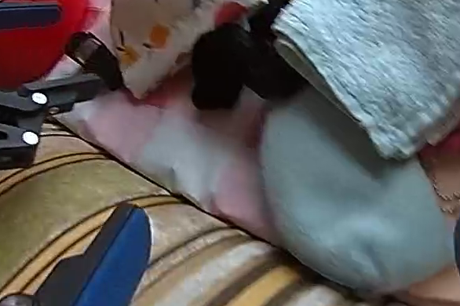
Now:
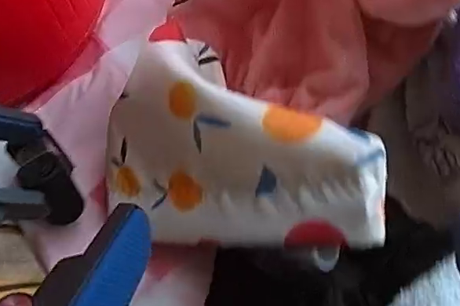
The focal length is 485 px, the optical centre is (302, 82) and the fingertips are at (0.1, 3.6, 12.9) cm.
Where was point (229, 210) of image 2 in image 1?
[183, 28]
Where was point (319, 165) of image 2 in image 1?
out of view
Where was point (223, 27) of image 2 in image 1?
out of view
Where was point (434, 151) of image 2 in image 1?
out of view
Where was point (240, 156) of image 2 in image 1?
out of view
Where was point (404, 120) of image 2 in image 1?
out of view
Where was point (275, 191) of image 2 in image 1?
[200, 3]
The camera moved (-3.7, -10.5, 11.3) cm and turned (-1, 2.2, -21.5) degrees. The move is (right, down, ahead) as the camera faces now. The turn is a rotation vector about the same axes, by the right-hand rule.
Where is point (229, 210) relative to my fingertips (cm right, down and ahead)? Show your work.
In image 1: (183, 28)
Lens distortion: small
Corrected for the turn = (183, 28) rotated by (1, -2.2, 21.5) degrees = (193, -25)
Shift in y = -25 - 210 = -235 px
Pixels from centre = -25 - 82 = -107 px
Depth = (focal length * move down - pixels from centre * move ahead) / shift = (485 * (-10.5) - (-107) * 11.3) / (-235) = (-5092.5 - (-1209.1)) / (-235) = -3883.4 / (-235) = 16.5 cm
Right of the camera ≈ -2.6 cm
Down from the camera ≈ 4.5 cm
Offset = (right, down, depth) - fingertips = (-2.6, 4.5, 16.5) - (0.1, 3.6, 12.9) = (-2.7, 0.9, 3.6) cm
Is that point where the fingertips would close? no
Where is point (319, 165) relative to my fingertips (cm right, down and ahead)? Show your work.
In image 1: out of view, so can't triangulate
Estimated depth ≈ 14.2 cm
Right of the camera = (x - centre x) * depth / focal length = (319 - 302) * 14.2 / 485 = 0.5 cm
Down from the camera = (y - centre y) * depth / focal length = (165 - 82) * 14.2 / 485 = 2.4 cm
Offset = (right, down, depth) - fingertips = (0.5, 2.4, 14.2) - (0.1, 3.6, 12.9) = (0.4, -1.2, 1.3) cm
Is that point where the fingertips would close? no
